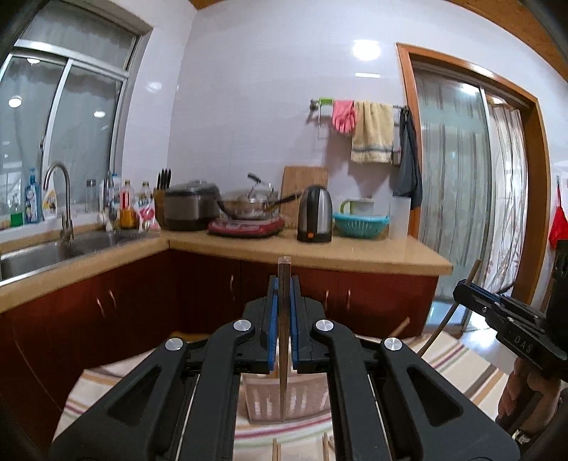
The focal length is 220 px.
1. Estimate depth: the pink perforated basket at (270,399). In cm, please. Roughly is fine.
About 26 cm.
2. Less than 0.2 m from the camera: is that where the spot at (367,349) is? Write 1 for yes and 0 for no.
1
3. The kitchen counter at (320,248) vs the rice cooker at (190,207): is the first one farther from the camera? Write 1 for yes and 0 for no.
0
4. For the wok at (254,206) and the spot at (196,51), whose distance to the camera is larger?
The spot at (196,51).
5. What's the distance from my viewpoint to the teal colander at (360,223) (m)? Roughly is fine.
About 0.93 m.
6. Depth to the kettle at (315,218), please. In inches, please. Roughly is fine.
About 33 in.
